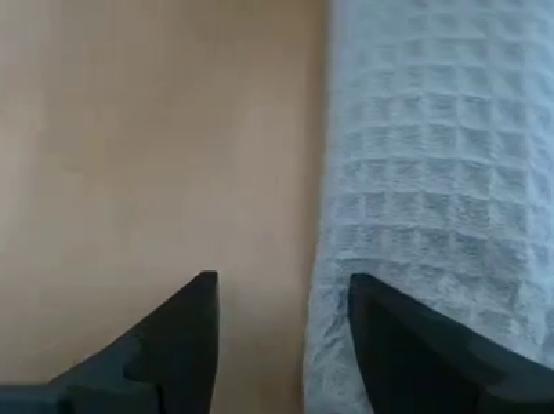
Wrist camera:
Input: If I want the fingers aimed exactly at the towel @ (459, 184), how do I shift them without going forward, in mm? Leave out the unit. Count right and up as positive.
Output: (+44, +27)
Input: remaining end effector advance to the towel @ (459, 184), in mm? Leave out the unit.
Output: 10
